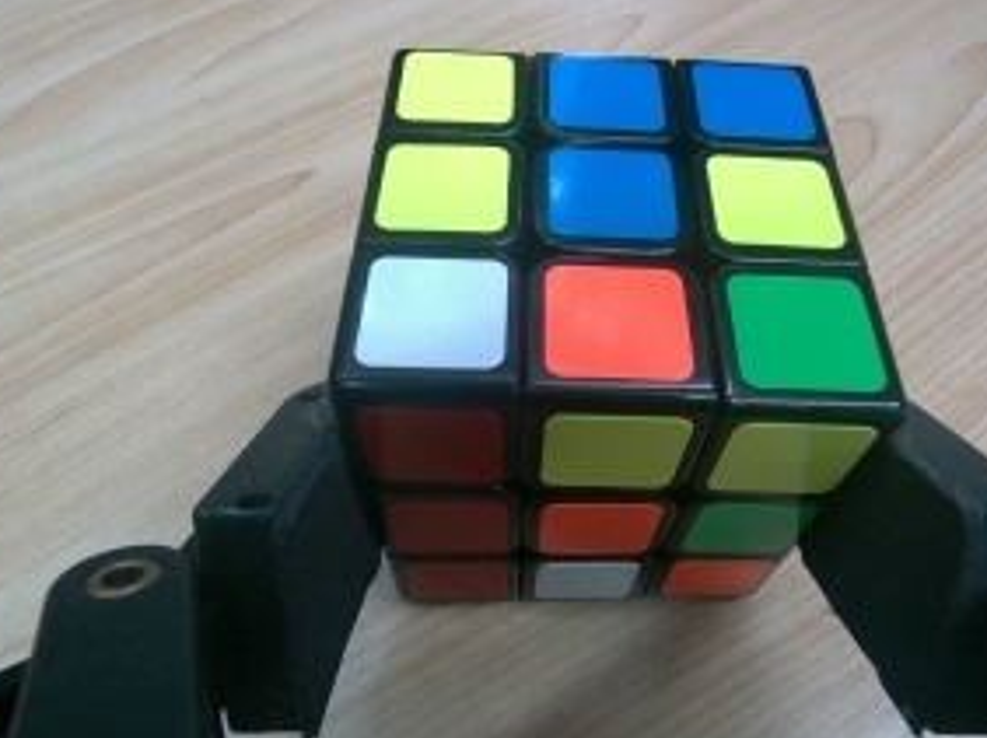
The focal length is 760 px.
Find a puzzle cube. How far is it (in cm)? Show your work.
Location: (617, 393)
Edge pixels: (341, 325), (880, 325)
Apparent size = 880 - 341 = 539 px
True size: about 5.3 cm
Depth = focal length * true size / apparent size = 760 * 5.3 / 539 = 7.5 cm
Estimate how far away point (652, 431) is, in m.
0.074
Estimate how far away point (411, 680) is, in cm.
11.4
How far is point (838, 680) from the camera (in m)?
0.114
